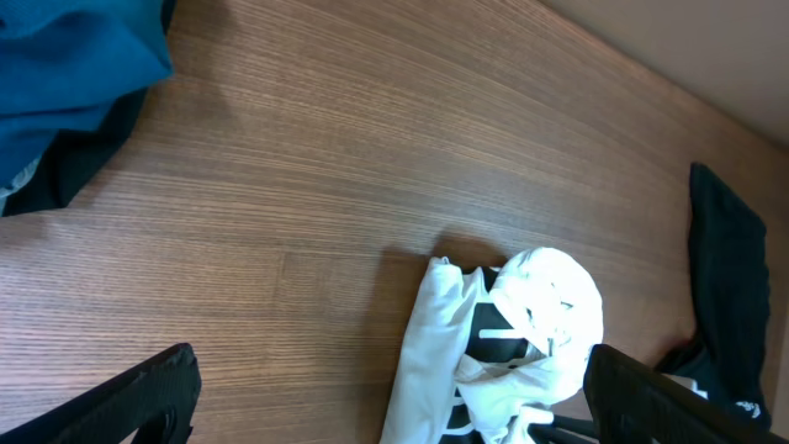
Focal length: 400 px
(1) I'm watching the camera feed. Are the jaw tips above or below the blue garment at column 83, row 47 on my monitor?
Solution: Below
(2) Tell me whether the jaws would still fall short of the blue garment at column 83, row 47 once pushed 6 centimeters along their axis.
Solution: Yes
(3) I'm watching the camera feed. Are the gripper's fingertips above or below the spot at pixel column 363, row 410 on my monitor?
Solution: Above
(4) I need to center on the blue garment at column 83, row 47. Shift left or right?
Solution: Left
